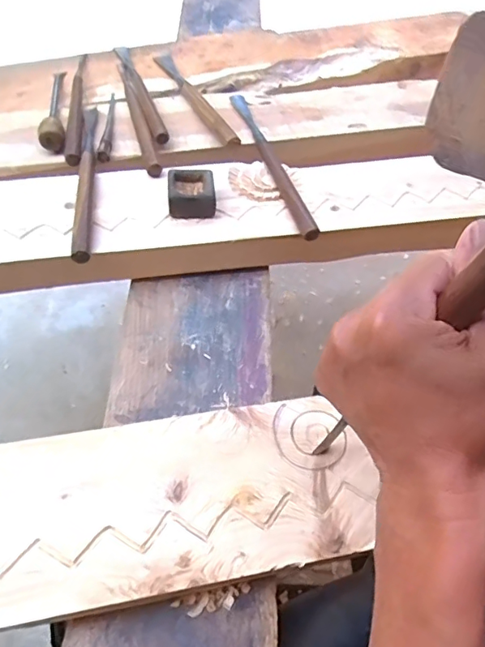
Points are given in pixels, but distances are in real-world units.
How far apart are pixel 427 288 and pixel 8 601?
308mm

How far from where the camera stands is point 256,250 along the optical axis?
1.733 feet

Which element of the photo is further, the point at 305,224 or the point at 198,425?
the point at 305,224

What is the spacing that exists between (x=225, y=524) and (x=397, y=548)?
14.2 cm

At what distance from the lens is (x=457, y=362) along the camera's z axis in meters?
0.21

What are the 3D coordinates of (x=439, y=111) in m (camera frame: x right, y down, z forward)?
(0.065, -0.070, 0.166)

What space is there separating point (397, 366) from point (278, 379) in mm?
920

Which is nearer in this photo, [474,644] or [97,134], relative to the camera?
[474,644]

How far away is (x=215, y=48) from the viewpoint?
2.406 ft

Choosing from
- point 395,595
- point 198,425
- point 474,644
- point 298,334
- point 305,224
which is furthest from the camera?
point 298,334

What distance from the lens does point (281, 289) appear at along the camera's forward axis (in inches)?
47.73

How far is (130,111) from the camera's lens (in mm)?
614

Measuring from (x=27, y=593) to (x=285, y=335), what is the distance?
3.017ft

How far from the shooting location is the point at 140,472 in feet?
1.18

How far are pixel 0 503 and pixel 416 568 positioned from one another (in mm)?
266

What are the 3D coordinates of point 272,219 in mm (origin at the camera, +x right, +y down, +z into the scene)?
(32, -110, 533)

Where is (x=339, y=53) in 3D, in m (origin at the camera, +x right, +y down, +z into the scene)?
(0.146, -0.407, 0.756)

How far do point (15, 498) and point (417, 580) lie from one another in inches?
10.22

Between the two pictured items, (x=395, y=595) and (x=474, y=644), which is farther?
(x=395, y=595)

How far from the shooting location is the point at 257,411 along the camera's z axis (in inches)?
15.57

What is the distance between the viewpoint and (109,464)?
1.182 feet

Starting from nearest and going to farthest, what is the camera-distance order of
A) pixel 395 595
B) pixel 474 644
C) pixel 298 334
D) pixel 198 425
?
pixel 474 644 → pixel 395 595 → pixel 198 425 → pixel 298 334

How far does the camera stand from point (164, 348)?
48.7 cm
